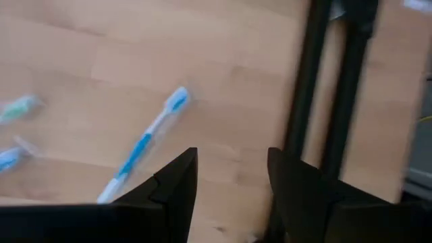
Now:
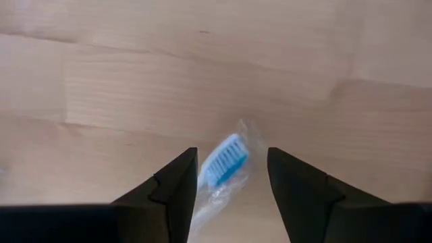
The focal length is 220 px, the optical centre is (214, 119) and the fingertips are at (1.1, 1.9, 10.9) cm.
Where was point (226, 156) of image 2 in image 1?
[177, 97]
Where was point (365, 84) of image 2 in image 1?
[246, 68]
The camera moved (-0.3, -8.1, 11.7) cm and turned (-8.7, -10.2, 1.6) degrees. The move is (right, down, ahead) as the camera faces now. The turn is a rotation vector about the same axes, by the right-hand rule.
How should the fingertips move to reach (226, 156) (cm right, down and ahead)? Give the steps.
Same point in image 1: (177, 97)
Lens distortion: small
With the camera's turn undone = (177, 97) rotated by (8.7, 10.2, -1.6) degrees = (215, 63)
Shift in y = 63 - 156 = -93 px
Pixels from centre = 63 - 119 = -56 px
Depth = (focal length * move down - pixels from centre * move ahead) / shift = (220 * (-8.1) - (-56) * 11.7) / (-93) = (-1782 - (-655.2)) / (-93) = -1126.8 / (-93) = 12.1 cm
Right of the camera = (x - centre x) * depth / focal length = (226 - 214) * 12.1 / 220 = 0.7 cm
Down from the camera = (y - centre y) * depth / focal length = (156 - 119) * 12.1 / 220 = 2.0 cm
Offset = (right, down, depth) - fingertips = (0.7, 2.0, 12.1) - (1.1, 1.9, 10.9) = (-0.4, 0.1, 1.2) cm
Between the fingers? maybe
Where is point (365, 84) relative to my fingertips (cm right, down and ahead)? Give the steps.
Same point in image 1: (246, 68)
Lens distortion: small
With the camera's turn undone = (246, 68) rotated by (8.7, 10.2, -1.6) degrees = (288, 26)
Shift in x = 288 - 365 = -77 px
Pixels from centre = 288 - 214 = 74 px
Depth = (focal length * move right - pixels from centre * move ahead) / shift = (220 * (-0.3) - 74 * 11.7) / (-77) = (-66 - 865.8) / (-77) = -931.8 / (-77) = 12.1 cm
Right of the camera = (x - centre x) * depth / focal length = (365 - 214) * 12.1 / 220 = 8.3 cm
Down from the camera = (y - centre y) * depth / focal length = (84 - 119) * 12.1 / 220 = -1.9 cm
Offset = (right, down, depth) - fingertips = (8.3, -1.9, 12.1) - (1.1, 1.9, 10.9) = (7.2, -3.8, 1.2) cm
Between the fingers? no
